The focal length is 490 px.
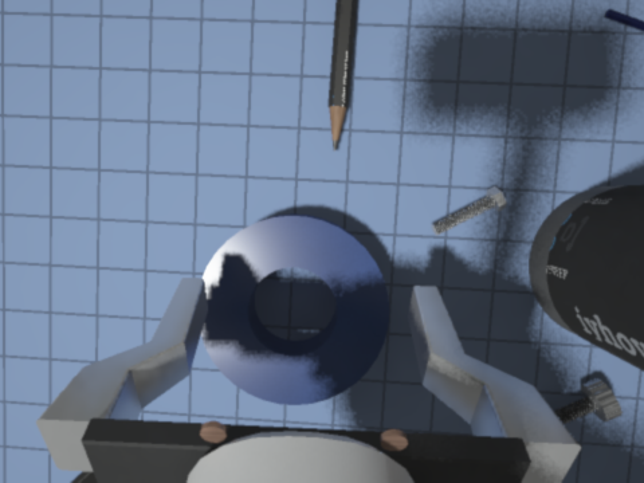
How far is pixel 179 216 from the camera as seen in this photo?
0.615 feet

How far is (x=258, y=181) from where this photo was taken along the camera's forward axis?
186mm

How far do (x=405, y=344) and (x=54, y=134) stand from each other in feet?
0.53

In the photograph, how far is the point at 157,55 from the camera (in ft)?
0.60

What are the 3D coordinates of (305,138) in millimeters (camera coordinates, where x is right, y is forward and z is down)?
(-7, 185, -39)

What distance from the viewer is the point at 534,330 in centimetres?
19.2

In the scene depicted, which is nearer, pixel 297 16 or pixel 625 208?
pixel 625 208

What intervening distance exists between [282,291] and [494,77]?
113mm

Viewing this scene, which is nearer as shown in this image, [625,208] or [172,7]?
[625,208]

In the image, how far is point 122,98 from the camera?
0.601 feet

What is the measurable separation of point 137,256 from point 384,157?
10.4 cm

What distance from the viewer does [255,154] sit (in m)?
0.19

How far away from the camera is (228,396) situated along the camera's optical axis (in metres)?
0.19

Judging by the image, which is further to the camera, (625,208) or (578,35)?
(578,35)

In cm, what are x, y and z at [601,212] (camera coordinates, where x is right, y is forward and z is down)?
(8.7, 15.6, -0.9)

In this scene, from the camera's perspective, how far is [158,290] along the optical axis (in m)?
0.19

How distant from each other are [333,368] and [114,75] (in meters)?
0.14
